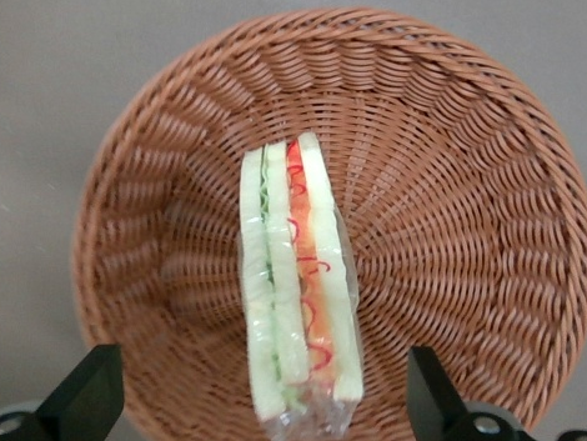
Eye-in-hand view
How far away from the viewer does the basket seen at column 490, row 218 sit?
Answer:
303 millimetres, roughly.
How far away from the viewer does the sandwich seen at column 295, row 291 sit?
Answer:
222 millimetres, roughly.
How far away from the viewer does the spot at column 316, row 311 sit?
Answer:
218 millimetres, roughly.
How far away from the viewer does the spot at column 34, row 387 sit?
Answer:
352 millimetres, roughly.
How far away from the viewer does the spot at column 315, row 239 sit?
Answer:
235 millimetres, roughly.
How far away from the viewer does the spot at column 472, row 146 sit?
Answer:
290 millimetres, roughly.
